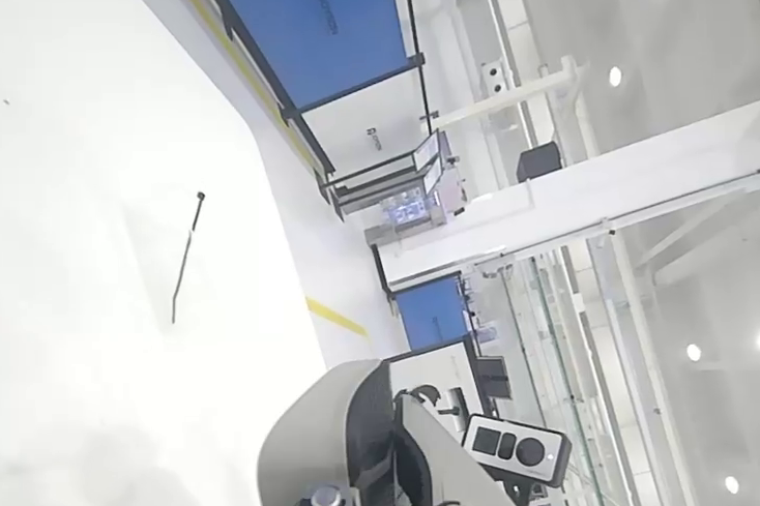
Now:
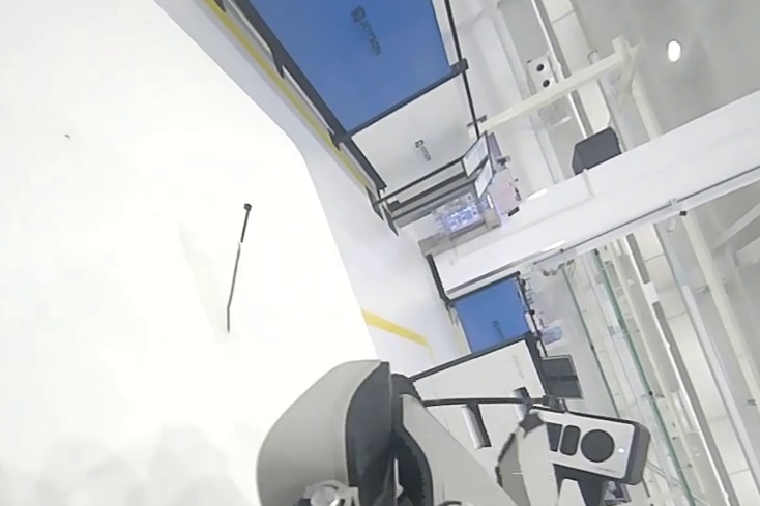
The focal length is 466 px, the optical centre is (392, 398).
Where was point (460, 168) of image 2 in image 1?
[410, 161]
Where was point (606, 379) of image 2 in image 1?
[533, 381]
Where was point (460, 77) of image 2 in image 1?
[416, 70]
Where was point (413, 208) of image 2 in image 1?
[361, 196]
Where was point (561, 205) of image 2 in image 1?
[504, 211]
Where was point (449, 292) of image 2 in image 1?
[392, 284]
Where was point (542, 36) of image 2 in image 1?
[496, 41]
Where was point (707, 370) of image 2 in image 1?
[619, 379]
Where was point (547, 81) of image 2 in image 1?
[498, 86]
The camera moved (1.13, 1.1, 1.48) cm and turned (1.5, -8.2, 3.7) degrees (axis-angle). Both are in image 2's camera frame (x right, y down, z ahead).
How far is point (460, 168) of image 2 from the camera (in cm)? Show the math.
In image 1: (410, 161)
Lens distortion: small
Corrected for the turn = (410, 161) rotated by (-1.5, 8.2, -3.7) degrees = (462, 170)
Shift in x = 462 - 460 = 2 px, too small to triangulate
Depth ≈ 374.1 cm
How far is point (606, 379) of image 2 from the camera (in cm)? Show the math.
In image 1: (533, 381)
Lens distortion: small
Corrected for the turn = (533, 381) rotated by (-1.5, 8.2, -3.7) degrees = (608, 381)
Shift in x = 608 - 606 = 2 px, too small to triangulate
Depth ≈ 491.8 cm
